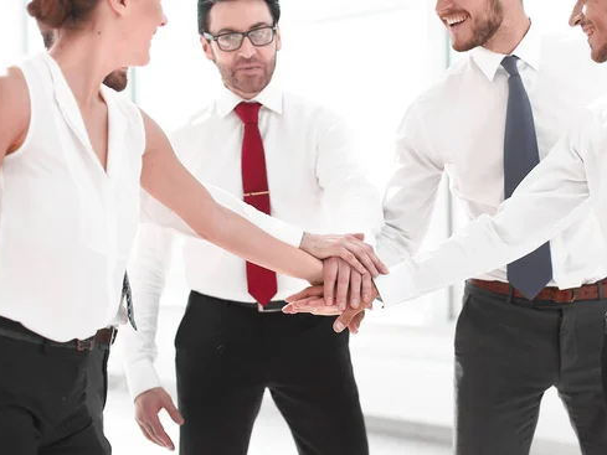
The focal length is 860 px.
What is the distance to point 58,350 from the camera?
159 cm

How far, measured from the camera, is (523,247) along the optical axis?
2.34 m

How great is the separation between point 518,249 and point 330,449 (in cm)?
79

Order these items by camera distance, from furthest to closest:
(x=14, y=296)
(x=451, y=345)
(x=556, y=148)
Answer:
(x=451, y=345) > (x=556, y=148) > (x=14, y=296)

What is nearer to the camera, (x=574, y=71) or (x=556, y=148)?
(x=556, y=148)

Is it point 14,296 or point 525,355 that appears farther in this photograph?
point 525,355

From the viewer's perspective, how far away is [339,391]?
251 centimetres

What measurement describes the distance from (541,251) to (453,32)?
73 cm

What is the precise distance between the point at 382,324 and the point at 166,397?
274 cm

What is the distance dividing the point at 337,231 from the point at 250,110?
0.47 meters

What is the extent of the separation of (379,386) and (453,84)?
101 inches

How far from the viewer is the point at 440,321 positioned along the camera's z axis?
16.2 feet

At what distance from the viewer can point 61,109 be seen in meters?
1.56

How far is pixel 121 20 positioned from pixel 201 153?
3.53ft

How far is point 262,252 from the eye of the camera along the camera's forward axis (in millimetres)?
2251

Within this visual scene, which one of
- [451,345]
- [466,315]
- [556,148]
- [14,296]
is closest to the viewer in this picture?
[14,296]

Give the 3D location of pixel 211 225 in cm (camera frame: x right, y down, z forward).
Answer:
(-23, -1, 215)

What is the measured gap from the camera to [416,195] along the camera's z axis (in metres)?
2.83

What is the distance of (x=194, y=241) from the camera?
2730mm

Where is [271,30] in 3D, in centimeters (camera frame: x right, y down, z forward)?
(-10, -62, 272)

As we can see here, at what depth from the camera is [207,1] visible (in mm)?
2755

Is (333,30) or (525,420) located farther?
(333,30)

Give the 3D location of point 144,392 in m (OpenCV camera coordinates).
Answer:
(-0.47, 0.49, 2.59)
